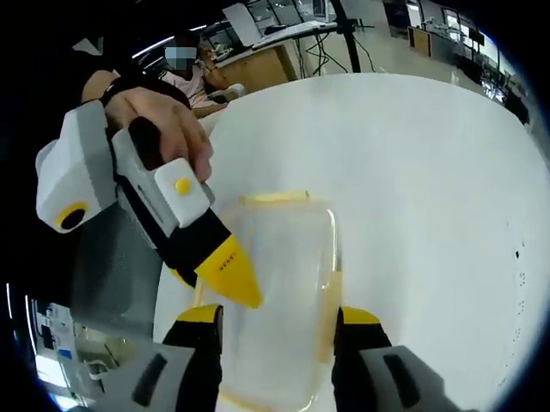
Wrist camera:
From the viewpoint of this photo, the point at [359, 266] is 17 cm away.
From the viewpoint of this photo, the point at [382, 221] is 18 cm away.
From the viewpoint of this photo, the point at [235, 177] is 29 cm away.
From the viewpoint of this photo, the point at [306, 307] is 17 cm away.
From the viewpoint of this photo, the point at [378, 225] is 18 cm away.
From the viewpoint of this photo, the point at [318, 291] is 17 cm away.
